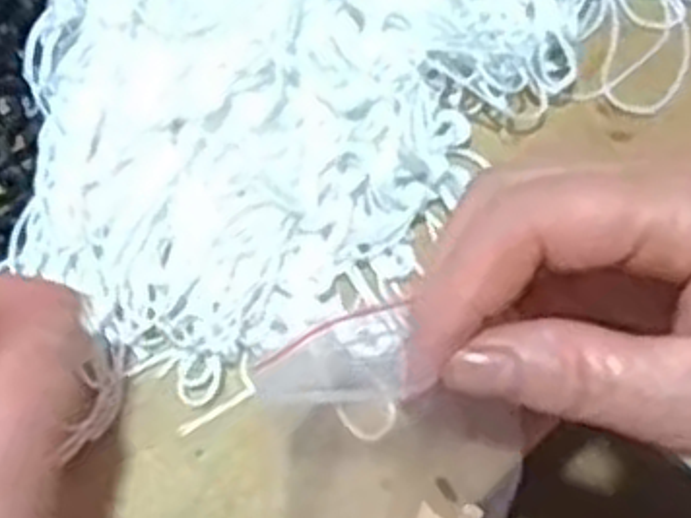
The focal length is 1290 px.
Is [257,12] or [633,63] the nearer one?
[257,12]

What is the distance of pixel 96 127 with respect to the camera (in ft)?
1.151

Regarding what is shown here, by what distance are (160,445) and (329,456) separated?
0.147ft

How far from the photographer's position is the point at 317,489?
0.337 meters

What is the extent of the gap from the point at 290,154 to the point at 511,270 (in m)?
0.087

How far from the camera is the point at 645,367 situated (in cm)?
28.7

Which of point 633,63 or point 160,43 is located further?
point 633,63

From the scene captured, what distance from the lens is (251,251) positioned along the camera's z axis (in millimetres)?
346

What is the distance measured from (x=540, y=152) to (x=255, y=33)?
0.315ft

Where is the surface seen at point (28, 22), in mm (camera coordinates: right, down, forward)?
(-94, -71, 374)

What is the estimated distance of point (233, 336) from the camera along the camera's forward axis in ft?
1.136

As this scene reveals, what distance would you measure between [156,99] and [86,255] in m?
0.047

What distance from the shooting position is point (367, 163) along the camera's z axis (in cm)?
36.3

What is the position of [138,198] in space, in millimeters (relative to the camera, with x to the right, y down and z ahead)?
(-56, -16, 348)

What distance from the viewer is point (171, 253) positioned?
1.128ft

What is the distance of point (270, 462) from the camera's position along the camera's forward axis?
1.117 ft

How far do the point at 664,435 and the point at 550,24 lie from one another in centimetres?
15.0

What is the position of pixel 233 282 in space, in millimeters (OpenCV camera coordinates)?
(-30, 6, 345)

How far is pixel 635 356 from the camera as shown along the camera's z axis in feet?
0.945
